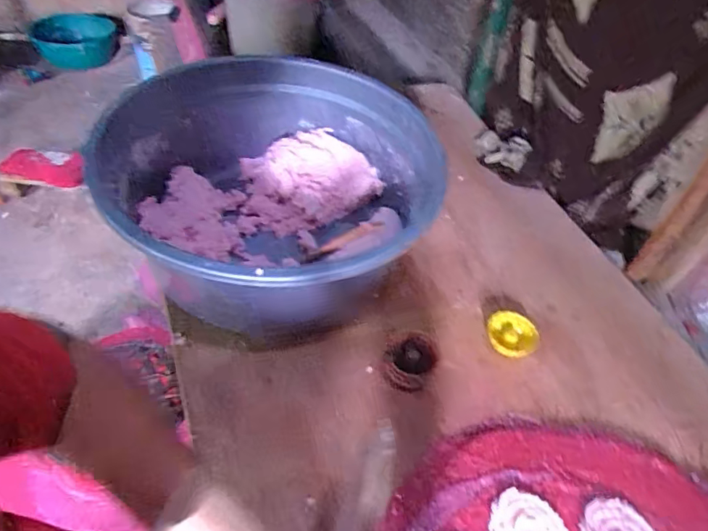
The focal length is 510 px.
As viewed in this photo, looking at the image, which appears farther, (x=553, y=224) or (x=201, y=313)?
(x=553, y=224)

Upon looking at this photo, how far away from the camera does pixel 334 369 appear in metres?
0.620

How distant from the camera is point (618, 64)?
2.491 feet

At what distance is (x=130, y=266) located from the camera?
70.95 inches

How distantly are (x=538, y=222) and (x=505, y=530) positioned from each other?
506 millimetres

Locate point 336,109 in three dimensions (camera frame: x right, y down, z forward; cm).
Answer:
(-2.6, -23.5, 76.6)

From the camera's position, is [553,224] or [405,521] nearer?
[405,521]

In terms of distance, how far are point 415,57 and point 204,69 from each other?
3.161 ft

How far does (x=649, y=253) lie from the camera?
0.838 m

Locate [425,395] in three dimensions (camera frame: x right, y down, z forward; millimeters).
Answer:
(83, 153, 596)

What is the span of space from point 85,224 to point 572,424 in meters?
1.831

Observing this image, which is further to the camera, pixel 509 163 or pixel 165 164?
pixel 509 163

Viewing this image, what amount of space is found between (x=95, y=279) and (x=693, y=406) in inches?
71.58

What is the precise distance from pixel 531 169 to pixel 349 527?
2.522 feet

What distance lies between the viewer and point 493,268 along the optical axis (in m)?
0.768

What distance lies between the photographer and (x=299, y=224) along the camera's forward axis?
745 mm

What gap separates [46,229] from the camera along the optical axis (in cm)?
188.2

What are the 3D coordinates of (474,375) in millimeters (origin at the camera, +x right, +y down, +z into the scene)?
(146, 133, 616)

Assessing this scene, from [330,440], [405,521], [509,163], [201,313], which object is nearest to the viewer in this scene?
[405,521]

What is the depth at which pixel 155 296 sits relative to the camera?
178.0cm

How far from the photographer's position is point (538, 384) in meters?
0.620

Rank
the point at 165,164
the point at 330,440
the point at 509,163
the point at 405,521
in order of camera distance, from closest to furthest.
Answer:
the point at 405,521, the point at 330,440, the point at 165,164, the point at 509,163

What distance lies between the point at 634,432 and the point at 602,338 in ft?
0.451
